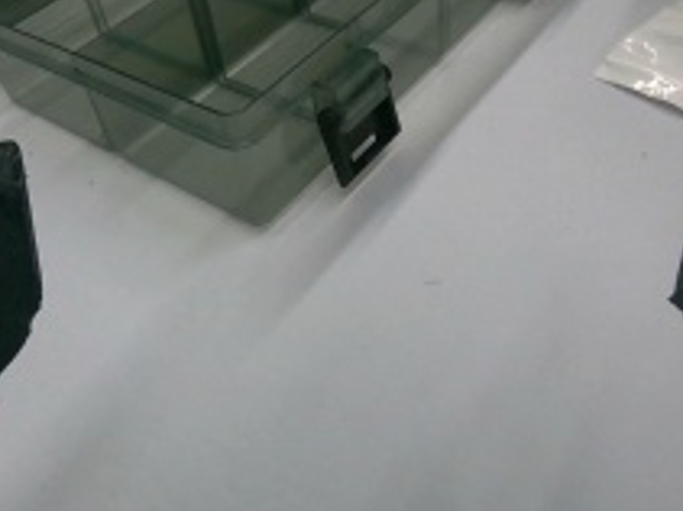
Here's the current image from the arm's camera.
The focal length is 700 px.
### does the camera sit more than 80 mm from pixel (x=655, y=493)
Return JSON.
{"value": true}

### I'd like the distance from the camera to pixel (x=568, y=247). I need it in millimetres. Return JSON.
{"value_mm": 183}

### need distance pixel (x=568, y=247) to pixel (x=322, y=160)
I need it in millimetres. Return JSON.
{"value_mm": 71}

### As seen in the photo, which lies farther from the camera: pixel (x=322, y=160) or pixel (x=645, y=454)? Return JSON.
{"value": "pixel (x=322, y=160)"}

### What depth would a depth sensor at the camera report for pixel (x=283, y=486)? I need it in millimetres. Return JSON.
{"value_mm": 148}

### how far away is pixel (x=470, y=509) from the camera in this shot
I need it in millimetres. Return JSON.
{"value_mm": 142}

